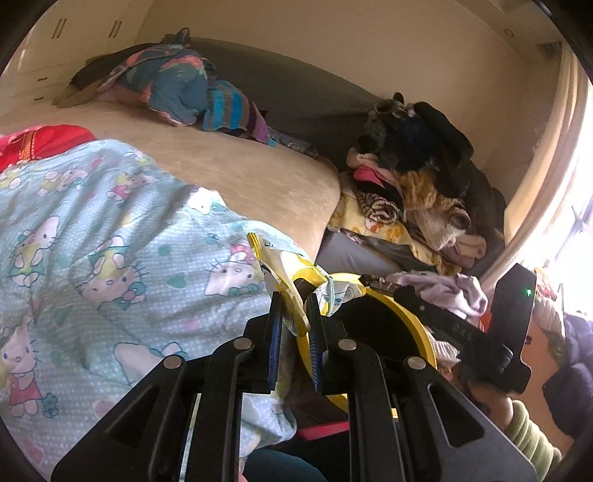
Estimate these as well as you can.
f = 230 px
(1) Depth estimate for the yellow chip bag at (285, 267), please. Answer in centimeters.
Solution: 13.2
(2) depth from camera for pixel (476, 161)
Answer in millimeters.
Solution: 1381
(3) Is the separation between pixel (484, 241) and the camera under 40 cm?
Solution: No
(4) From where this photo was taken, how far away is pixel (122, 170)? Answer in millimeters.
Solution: 348
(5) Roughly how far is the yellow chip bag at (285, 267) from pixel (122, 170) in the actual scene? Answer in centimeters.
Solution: 44.3
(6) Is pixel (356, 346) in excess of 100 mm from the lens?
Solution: No
